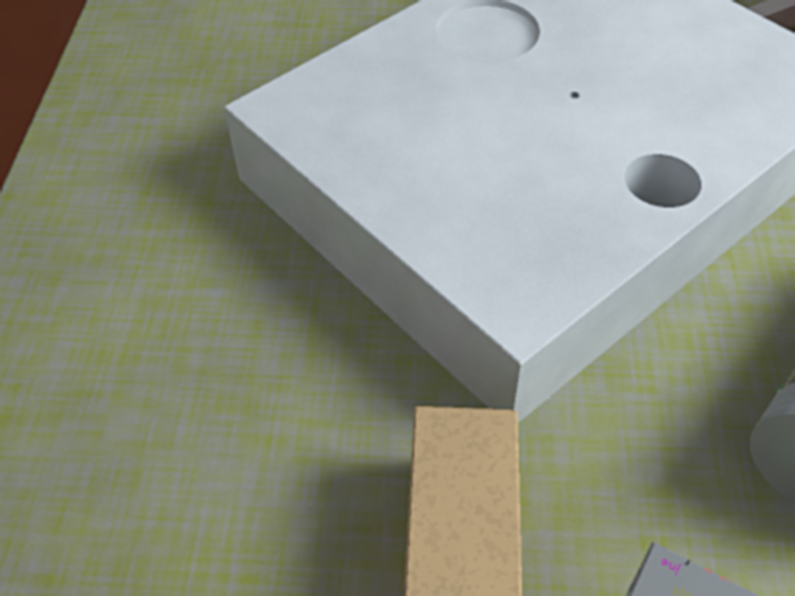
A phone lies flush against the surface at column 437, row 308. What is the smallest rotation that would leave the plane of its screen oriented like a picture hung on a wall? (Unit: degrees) 0°
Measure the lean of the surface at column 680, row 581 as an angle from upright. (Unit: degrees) 90°
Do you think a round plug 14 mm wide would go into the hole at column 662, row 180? yes
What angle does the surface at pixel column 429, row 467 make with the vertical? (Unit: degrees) 90°
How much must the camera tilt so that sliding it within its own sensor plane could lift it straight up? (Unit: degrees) 52°
